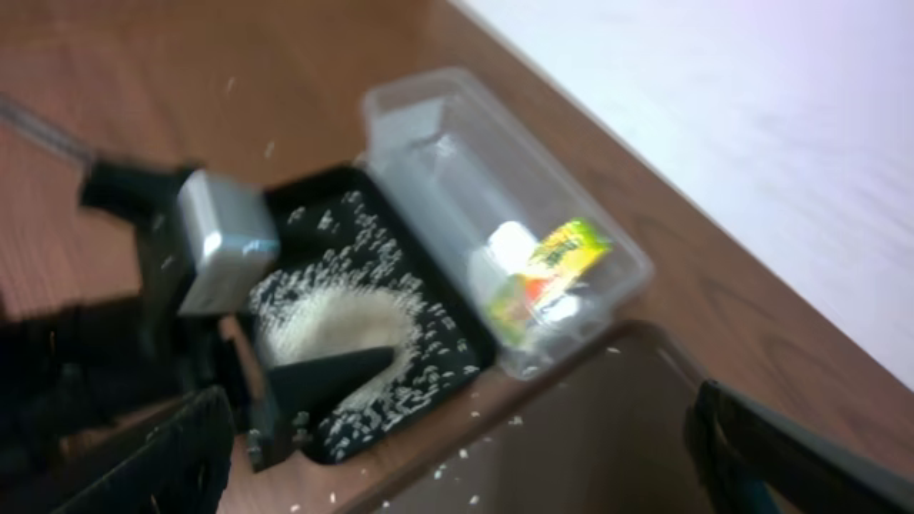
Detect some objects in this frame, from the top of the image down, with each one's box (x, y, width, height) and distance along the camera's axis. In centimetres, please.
clear plastic container: [363, 69, 288, 311], 57.4 cm
yellow green packet: [487, 218, 124, 129], 44.2 cm
dark brown tray: [384, 323, 327, 191], 42.2 cm

